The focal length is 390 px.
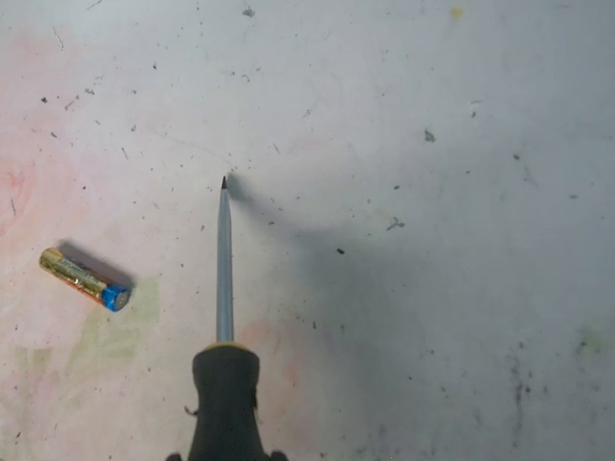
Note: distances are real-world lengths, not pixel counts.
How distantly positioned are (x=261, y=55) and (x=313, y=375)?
0.402 feet

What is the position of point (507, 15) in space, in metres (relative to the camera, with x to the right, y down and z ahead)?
(0.067, -0.071, 0.162)

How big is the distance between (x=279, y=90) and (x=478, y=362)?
11.6 centimetres

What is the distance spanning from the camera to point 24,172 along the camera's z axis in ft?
0.553

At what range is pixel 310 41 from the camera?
168mm

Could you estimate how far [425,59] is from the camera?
0.162 m

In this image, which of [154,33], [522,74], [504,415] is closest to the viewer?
[504,415]

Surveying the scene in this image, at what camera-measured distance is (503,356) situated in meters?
0.138

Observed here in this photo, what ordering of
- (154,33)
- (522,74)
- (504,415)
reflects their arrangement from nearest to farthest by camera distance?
(504,415), (522,74), (154,33)

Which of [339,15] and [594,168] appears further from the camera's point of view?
[339,15]

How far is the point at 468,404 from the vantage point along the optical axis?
0.443 ft

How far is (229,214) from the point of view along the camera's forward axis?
6.08 inches

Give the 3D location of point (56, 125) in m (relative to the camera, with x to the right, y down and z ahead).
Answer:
(-0.123, -0.049, 0.172)

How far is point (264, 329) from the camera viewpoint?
14.4 centimetres

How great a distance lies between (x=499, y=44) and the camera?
0.160 meters

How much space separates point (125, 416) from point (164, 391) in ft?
0.063

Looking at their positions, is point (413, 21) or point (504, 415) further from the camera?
point (413, 21)

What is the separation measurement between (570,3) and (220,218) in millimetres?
139

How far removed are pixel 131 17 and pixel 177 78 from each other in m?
0.044

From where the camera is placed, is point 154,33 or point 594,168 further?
point 154,33

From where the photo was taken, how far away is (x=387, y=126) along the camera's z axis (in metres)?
0.157

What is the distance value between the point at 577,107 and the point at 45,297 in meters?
0.212

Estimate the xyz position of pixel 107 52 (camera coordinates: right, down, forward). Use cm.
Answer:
(-9.8, -8.1, 17.8)
